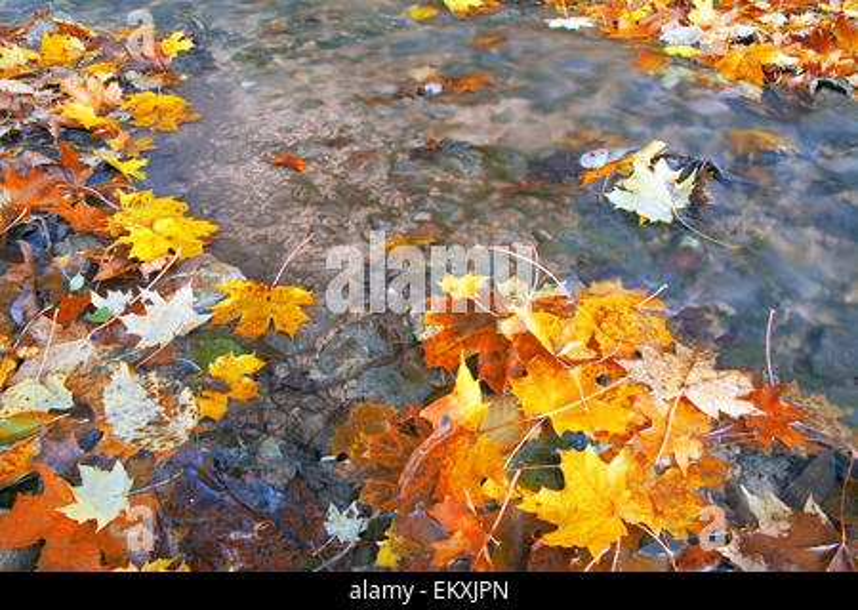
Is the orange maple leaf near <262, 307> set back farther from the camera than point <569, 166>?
No
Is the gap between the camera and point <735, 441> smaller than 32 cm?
No
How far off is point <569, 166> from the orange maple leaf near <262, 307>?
482 mm
